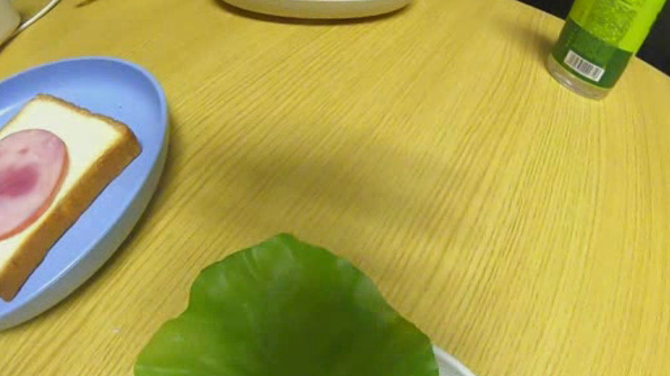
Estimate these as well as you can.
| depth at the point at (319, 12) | 311 millimeters |
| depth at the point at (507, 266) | 192 millimeters |
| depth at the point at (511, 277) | 188 millimeters |
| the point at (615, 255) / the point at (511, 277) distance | 76 millimeters |
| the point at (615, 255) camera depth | 201 millimeters |
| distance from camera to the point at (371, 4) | 313 millimeters |
